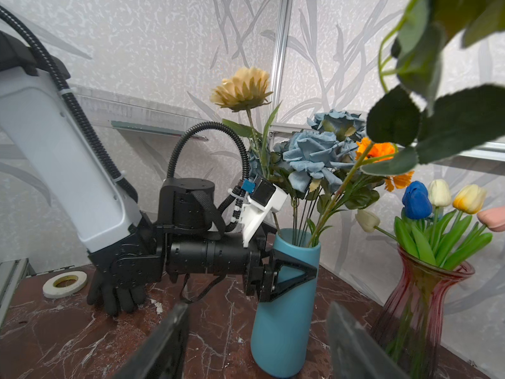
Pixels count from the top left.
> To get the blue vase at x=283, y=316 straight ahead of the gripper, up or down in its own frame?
Down
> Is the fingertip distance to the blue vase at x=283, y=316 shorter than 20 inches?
Yep
